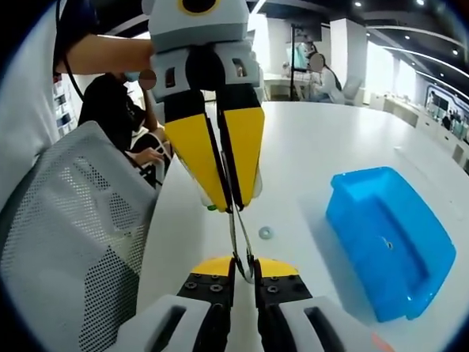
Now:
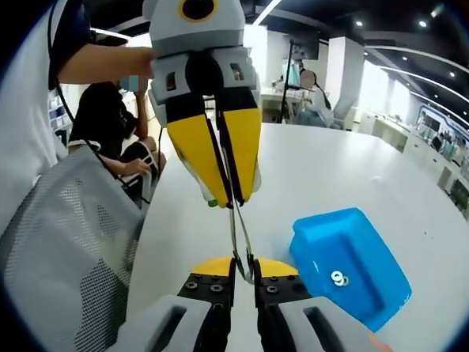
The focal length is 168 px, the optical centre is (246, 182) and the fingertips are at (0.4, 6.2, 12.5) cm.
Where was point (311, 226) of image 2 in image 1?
[349, 183]
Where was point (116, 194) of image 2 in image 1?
[126, 171]
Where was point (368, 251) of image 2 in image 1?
[407, 212]
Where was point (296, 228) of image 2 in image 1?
[335, 184]
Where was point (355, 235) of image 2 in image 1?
[390, 197]
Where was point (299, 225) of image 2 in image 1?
[338, 180]
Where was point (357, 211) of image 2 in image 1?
[389, 170]
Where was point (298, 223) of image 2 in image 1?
[337, 178]
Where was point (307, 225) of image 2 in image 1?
[346, 180]
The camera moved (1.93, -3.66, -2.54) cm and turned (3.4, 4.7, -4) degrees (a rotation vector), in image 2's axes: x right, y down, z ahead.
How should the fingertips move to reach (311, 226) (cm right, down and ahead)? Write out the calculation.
In image 1: (349, 183)
Lens distortion: too large to triangulate
Depth ≈ 20.2 cm
Right of the camera ≈ 8.5 cm
Down from the camera ≈ 5.7 cm
From the fingertips = (right, down, depth) − fingertips = (8.5, 5.7, 20.2) − (0.4, 6.2, 12.5) = (8.1, -0.5, 7.7) cm
Between the fingers? no
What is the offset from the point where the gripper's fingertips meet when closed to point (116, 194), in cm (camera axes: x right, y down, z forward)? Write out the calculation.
In image 1: (126, 171)
Lens distortion: too large to triangulate
Depth ≈ 20.1 cm
Right of the camera ≈ -19.9 cm
Down from the camera ≈ 1.9 cm
From the fingertips = (right, down, depth) − fingertips = (-19.9, 1.9, 20.1) − (0.4, 6.2, 12.5) = (-20.3, -4.3, 7.6) cm
Between the fingers? no
